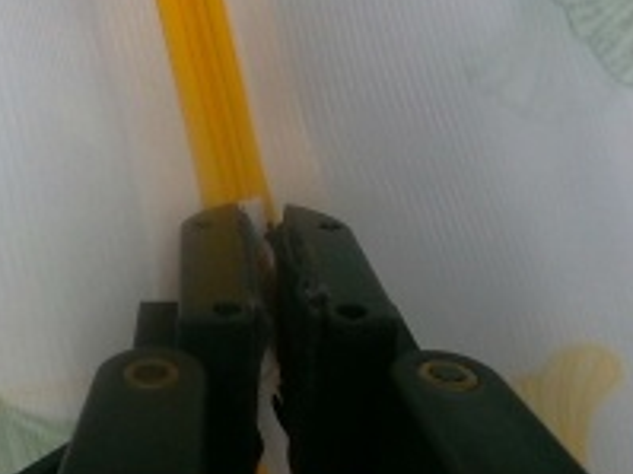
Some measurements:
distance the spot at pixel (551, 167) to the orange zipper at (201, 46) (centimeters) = 6.9
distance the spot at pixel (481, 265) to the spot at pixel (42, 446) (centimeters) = 7.3
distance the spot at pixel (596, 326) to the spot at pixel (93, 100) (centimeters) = 9.4
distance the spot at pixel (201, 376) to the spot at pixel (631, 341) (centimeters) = 9.5
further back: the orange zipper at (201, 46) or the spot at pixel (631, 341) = spot at pixel (631, 341)
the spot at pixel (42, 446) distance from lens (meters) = 0.099
